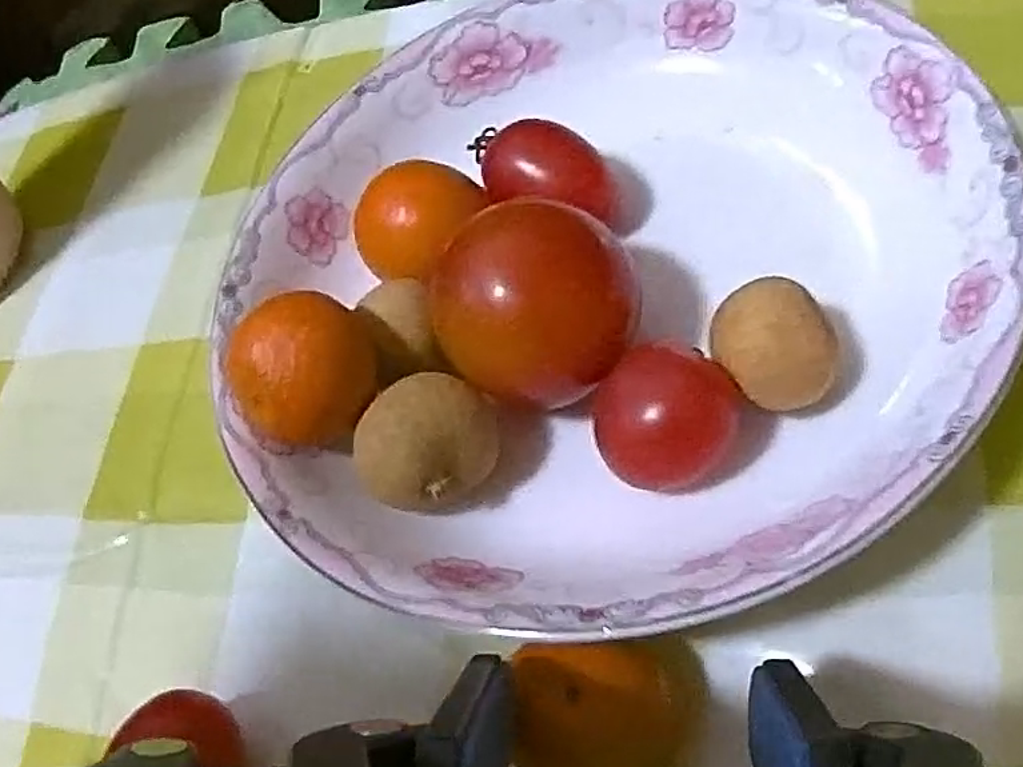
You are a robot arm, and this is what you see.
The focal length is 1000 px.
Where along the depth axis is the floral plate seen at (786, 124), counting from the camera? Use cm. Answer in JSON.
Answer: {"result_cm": 24.0}
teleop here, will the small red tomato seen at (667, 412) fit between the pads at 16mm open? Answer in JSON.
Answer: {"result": false}
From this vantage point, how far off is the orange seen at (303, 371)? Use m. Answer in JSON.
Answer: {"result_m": 0.191}
